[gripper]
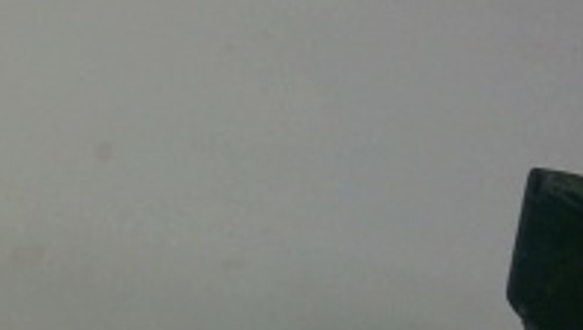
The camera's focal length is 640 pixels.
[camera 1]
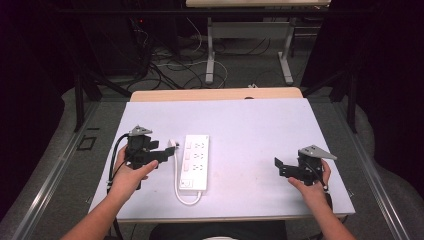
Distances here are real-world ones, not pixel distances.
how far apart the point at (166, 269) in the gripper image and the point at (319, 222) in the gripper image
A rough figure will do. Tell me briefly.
Looks like 5 centimeters.
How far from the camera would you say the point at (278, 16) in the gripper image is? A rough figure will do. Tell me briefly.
It's roughly 25 centimeters from the lens.
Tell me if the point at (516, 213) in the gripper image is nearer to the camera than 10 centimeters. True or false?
False
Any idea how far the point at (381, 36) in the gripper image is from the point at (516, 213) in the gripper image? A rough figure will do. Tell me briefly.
It's about 9 centimeters.
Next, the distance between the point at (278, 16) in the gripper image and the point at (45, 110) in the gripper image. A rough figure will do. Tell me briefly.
Looks like 10 centimeters.
